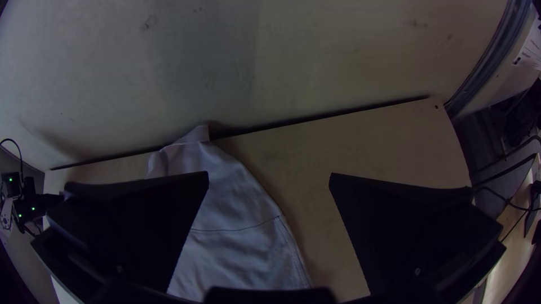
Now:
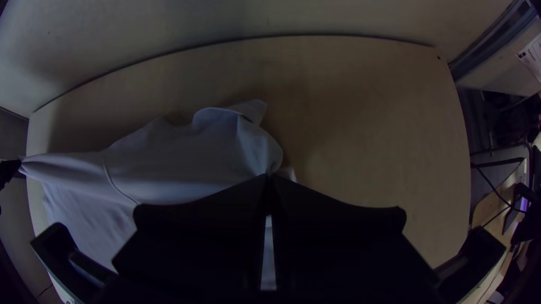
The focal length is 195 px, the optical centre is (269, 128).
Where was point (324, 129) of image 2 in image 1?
[327, 213]
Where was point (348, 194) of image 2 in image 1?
[353, 263]
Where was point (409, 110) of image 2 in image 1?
[408, 175]
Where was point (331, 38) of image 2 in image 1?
[329, 120]
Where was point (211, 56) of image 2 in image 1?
[219, 151]
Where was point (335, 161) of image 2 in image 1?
[339, 239]
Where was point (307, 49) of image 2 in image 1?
[307, 137]
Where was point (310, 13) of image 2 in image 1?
[306, 100]
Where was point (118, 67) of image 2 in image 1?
[131, 150]
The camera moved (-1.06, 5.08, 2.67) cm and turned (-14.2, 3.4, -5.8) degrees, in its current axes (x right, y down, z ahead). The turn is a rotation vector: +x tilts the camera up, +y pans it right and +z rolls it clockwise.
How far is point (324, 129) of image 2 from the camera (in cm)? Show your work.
Match in image 1: (327, 213)
Lens distortion: too large to triangulate
Estimated depth ≈ 20.0 cm
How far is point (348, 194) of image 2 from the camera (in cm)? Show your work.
Match in image 1: (353, 263)
Lens distortion: too large to triangulate
Estimated depth ≈ 18.4 cm
